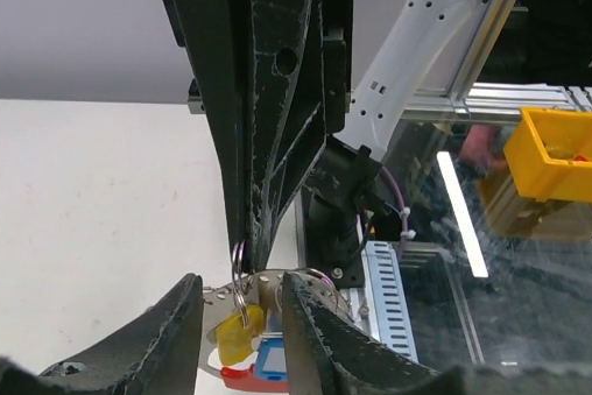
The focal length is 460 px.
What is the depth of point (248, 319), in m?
0.18
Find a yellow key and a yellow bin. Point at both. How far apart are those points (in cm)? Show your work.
Yellow key: pixel (234, 338), depth ~ 19.0 cm
Yellow bin: pixel (555, 161), depth ~ 59.3 cm
Difference across the image ~ 43.3 cm
Depth difference = 59.3 - 19.0 = 40.3 cm
Distance = sqrt(difference across the image**2 + depth difference**2) = sqrt(43.3**2 + 40.3**2) = 59.2 cm
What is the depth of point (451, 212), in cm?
63.9
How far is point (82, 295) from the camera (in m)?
0.54
